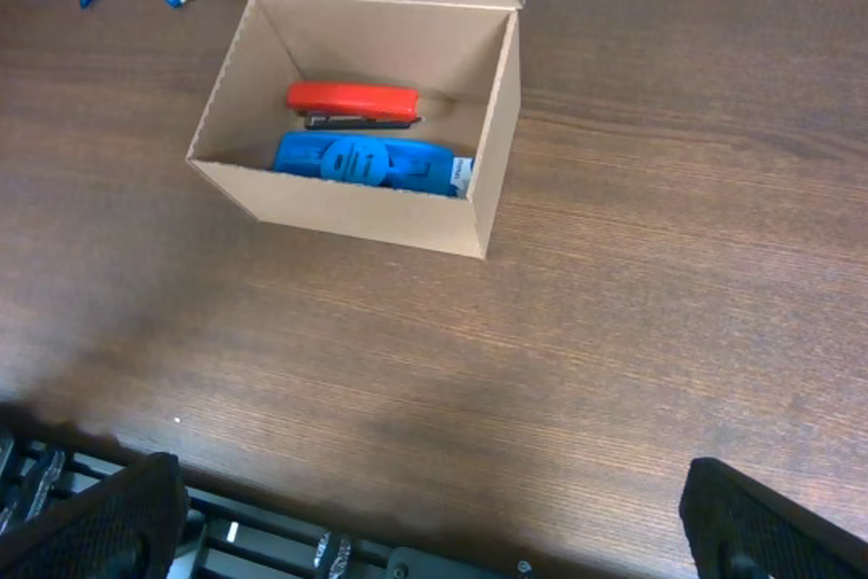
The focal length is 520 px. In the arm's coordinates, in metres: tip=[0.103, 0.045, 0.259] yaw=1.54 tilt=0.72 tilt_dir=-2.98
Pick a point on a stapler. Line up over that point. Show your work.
Stapler: at (341, 106)
Going straight down, the gripper lands at: (501, 447)
Error right in the image ≈ -0.115 m
Error up in the image ≈ 0.253 m
Image right, in the arm's axes = (cos(yaw), sin(yaw)) = (cos(1.54), sin(1.54)) = (0.031, 1.000)
Image up, in the arm's axes = (-sin(yaw), cos(yaw)) = (-1.000, 0.031)
Move = error right * image right + error up * image up = -0.115 * (0.031, 1.000) + 0.253 * (-1.000, 0.031) = (-0.257, -0.107) m
New position = tip + move = (0.103, 0.045) + (-0.257, -0.107) = (-0.154, -0.062) m
Distance to move = sqrt((-0.257)^2 + (-0.107)^2) = 0.278 m
Lined up before the move (within 0.02 m)? 0.278 >= 0.02, so no
